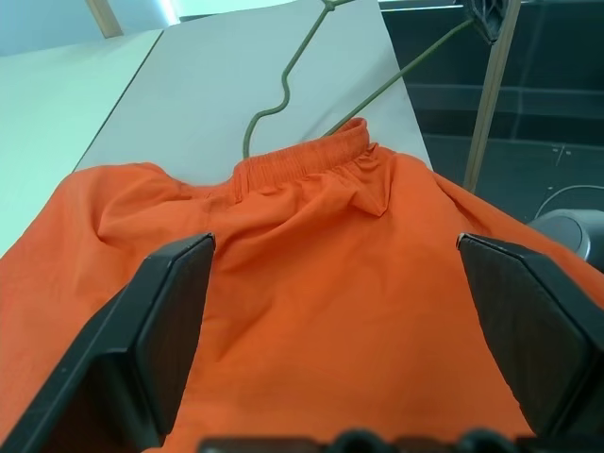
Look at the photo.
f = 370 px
What depth does the camera see the spot at pixel (109, 102) at (inches)? No need to be exact.
approx. 20 inches
distance camera the spot at pixel (585, 253)
I need it in inches. No need to be exact.
approx. 13 inches
Say the depth of the spot at pixel (385, 41). I need it in inches. No need to be exact.
approx. 18 inches
Estimate the camera's range to the spot at pixel (104, 194). I need it in inches. No need to be exact.
approx. 11 inches
